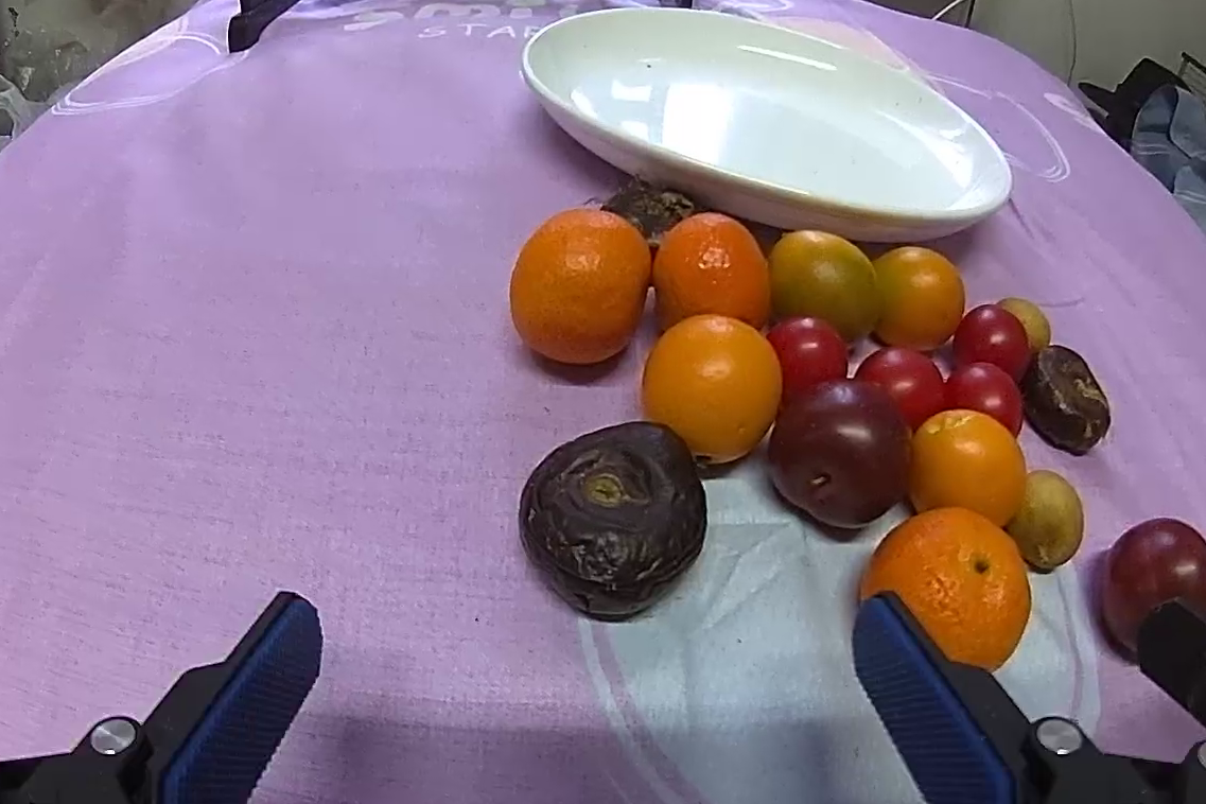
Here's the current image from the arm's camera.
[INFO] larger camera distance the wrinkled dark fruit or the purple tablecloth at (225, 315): purple tablecloth
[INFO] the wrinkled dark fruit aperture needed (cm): 4.4
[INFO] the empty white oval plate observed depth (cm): 32.0
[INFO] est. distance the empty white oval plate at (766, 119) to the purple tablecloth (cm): 28.4
